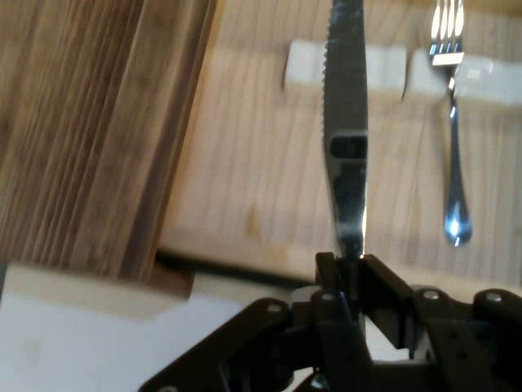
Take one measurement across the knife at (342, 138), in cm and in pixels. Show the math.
True size ≈ 1.5 cm
Edges: (323, 138), (367, 138)
Apparent size = 367 − 323 = 44 px
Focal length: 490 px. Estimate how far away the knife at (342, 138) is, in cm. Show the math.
Depth = focal length × true size / apparent size = 490 × 1.5 / 44 = 16.7 cm
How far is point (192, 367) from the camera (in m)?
0.109
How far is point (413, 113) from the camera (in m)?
0.444
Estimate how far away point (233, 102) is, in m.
0.464
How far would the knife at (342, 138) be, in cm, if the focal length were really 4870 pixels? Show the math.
Depth = focal length × true size / apparent size = 4870 × 1.5 / 44 = 166.0 cm
